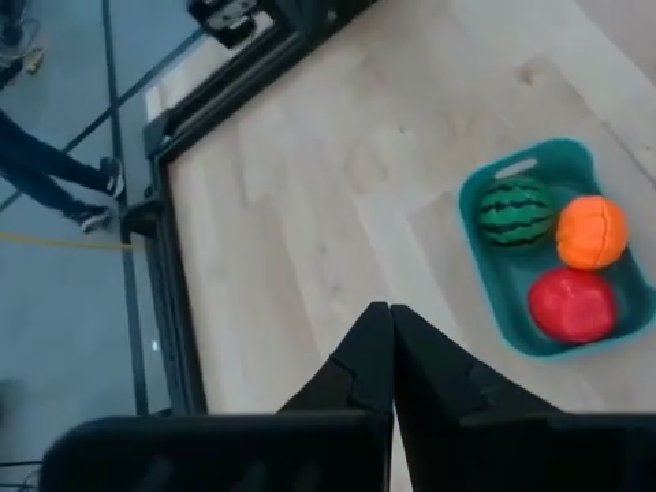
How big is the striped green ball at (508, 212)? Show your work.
Physical size ~ 5.6 cm
Endpoints: (479, 212), (556, 212)
Size in the image = 556 - 479 = 77 px
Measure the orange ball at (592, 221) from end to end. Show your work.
Physical size ~ 5.1 cm
Endpoints: (592, 196), (592, 269)
Size in the image = 269 - 196 = 73 px
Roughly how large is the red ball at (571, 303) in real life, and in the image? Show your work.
Physical size ~ 5.0 cm
Endpoints: (571, 269), (571, 342)
Size in the image = 342 - 269 = 73 px
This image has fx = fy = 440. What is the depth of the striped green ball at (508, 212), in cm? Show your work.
Distance from the camera = focal length * physical size / size in the image = 440 * 5.6 / 77 = 32.0 cm
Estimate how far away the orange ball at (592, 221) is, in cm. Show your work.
Distance from the camera = focal length * physical size / size in the image = 440 * 5.1 / 73 = 30.7 cm
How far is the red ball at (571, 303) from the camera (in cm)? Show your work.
Distance from the camera = focal length * physical size / size in the image = 440 * 5.0 / 73 = 30.1 cm
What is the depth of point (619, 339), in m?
0.30
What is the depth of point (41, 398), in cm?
215.7
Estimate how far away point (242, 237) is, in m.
0.55
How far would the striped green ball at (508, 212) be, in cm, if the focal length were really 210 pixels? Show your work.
Distance from the camera = focal length * physical size / size in the image = 210 * 5.6 / 77 = 15.3 cm
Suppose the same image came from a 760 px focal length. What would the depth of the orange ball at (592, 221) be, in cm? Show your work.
Distance from the camera = focal length * physical size / size in the image = 760 * 5.1 / 73 = 53.1 cm
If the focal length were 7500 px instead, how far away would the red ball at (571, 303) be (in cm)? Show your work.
Distance from the camera = focal length * physical size / size in the image = 7500 * 5.0 / 73 = 513.7 cm
